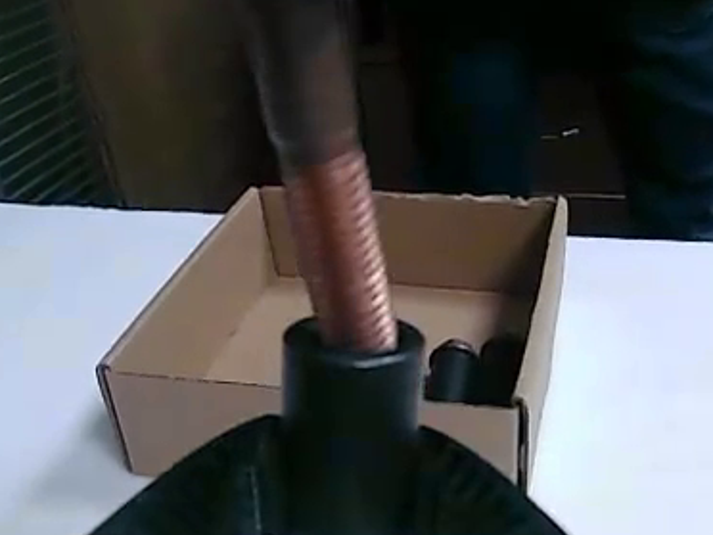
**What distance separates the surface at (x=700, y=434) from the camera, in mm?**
319

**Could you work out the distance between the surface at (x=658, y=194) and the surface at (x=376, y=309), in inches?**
42

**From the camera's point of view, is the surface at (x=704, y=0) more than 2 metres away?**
Nope.

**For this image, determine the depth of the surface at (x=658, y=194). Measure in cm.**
110

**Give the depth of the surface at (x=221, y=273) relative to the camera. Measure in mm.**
390

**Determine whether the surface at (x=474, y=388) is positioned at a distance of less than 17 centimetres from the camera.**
Nope.

